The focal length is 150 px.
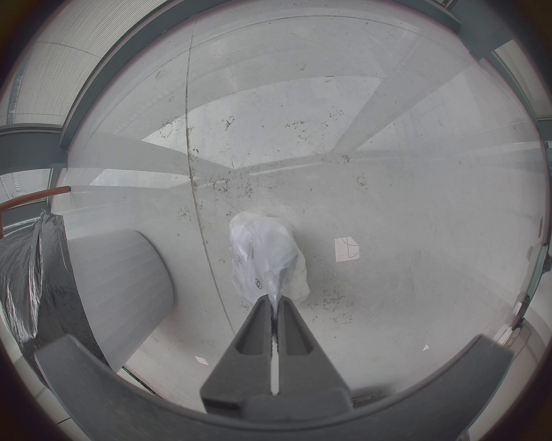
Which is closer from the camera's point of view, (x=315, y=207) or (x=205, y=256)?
(x=315, y=207)

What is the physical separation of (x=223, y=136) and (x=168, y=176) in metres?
0.09

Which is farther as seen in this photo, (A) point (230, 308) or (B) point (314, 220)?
(A) point (230, 308)

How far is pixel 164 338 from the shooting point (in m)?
0.24

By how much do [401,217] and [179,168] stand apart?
0.27 meters

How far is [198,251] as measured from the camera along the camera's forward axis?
6.99 inches

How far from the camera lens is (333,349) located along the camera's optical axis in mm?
172

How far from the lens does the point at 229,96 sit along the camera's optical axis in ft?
0.46

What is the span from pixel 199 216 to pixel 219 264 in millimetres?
64

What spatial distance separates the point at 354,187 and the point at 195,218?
7.20 inches

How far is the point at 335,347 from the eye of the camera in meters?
0.17

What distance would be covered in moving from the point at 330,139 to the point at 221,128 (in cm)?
11.9

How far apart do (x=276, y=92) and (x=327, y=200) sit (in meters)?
0.13

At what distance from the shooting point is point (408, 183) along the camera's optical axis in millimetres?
125

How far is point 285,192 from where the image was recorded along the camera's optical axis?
0.492 feet

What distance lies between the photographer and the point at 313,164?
5.55 inches

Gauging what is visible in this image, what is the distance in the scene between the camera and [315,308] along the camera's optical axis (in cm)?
16.5

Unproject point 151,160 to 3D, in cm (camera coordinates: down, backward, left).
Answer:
(-8.9, -17.0, 18.1)

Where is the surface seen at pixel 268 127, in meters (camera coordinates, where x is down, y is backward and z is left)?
(-0.098, -0.141, 0.008)

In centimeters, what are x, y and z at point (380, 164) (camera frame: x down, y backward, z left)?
(-5.8, -12.8, -10.8)

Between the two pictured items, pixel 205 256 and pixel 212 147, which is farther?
pixel 205 256
